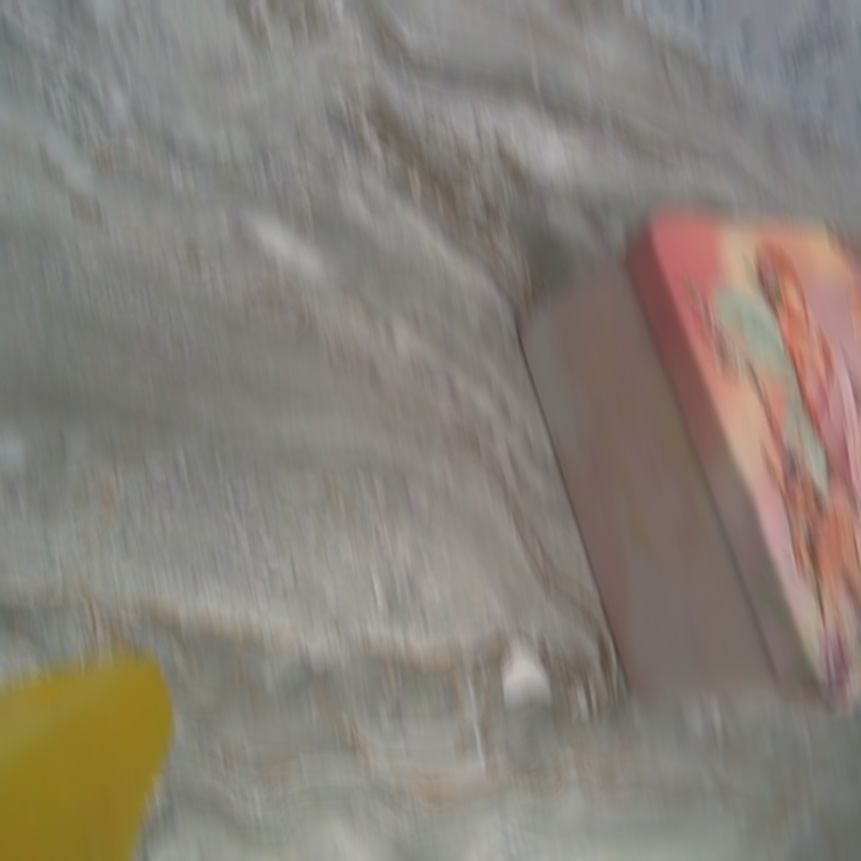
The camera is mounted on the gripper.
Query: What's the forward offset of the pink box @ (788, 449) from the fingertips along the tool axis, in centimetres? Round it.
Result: 16 cm in the pointing direction.
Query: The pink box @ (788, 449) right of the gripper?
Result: yes
